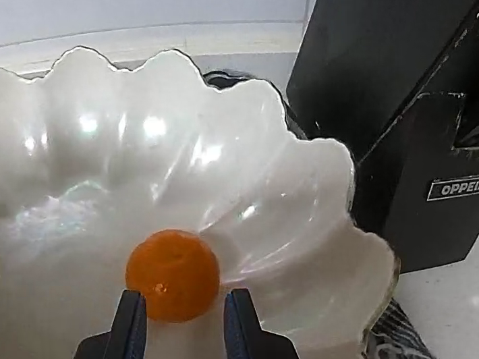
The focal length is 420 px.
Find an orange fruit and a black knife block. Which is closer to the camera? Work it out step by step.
Orange fruit: pixel (173, 274), depth: about 18.2 cm
Black knife block: pixel (429, 61), depth: about 12.9 cm
Comparison: 12.9 < 18.2
Closer: black knife block
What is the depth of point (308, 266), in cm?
18.5
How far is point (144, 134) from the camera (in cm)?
25.6
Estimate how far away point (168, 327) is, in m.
0.199
